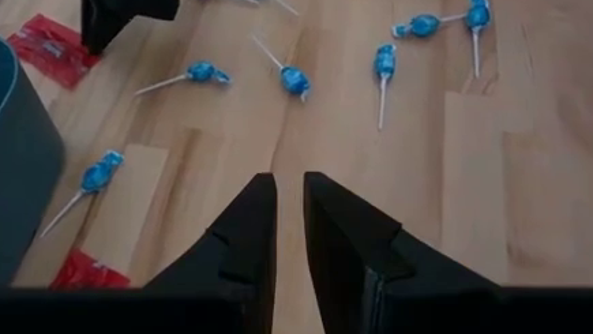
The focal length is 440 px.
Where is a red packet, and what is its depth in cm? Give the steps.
Location: (47, 45)
Opposite edges: (40, 70), (67, 27)
Size in pixels = sqrt((67 - 40)^2 + (70 - 27)^2) = 51 px
Real size ≈ 5.7 cm
Distance from the camera = focal length * real size / size in pixels = 440 * 5.7 / 51 = 49.2 cm
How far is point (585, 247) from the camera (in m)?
0.32
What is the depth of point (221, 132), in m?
0.40
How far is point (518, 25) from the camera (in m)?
0.43
